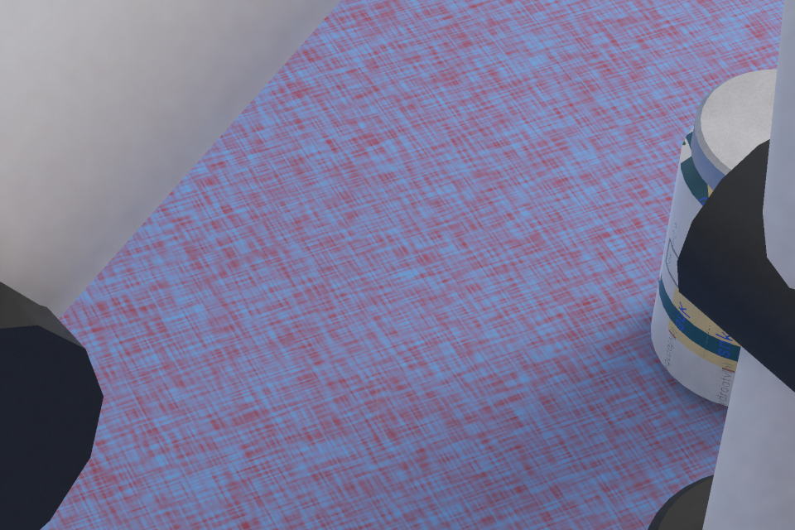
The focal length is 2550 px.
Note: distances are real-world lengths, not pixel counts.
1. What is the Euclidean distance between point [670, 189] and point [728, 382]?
The estimated distance from point [728, 382] to point [670, 189] is 131 mm.
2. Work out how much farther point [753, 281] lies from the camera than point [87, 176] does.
From the camera, point [753, 281] is more distant than point [87, 176] by 307 mm.
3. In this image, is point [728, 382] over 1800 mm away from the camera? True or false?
False
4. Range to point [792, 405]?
Point [792, 405] appears at a camera distance of 815 mm.
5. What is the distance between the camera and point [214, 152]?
The z-distance from the camera to point [214, 152] is 1099 mm.
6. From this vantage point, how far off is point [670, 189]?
Point [670, 189] has a depth from the camera of 1097 mm.
